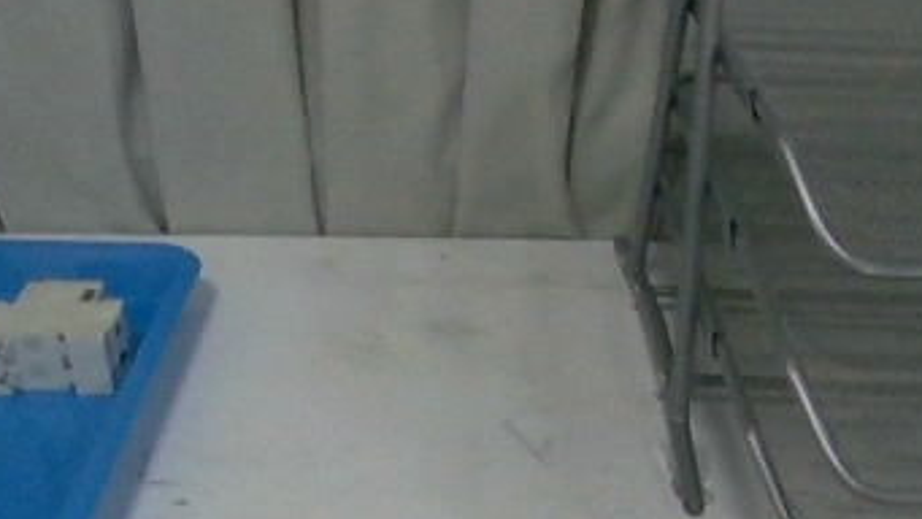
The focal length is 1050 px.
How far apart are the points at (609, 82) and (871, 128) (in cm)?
19.9
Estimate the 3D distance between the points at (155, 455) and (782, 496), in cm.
29.8
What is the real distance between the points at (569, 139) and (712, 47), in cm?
20.2
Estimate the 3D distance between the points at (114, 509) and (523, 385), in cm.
24.9
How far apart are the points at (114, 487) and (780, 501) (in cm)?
29.0
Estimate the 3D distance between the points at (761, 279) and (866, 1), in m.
0.323
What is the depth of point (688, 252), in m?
0.513
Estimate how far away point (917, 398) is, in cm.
41.7
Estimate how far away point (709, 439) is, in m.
0.537
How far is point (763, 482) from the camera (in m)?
0.444
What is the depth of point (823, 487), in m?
0.458
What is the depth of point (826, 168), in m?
0.442
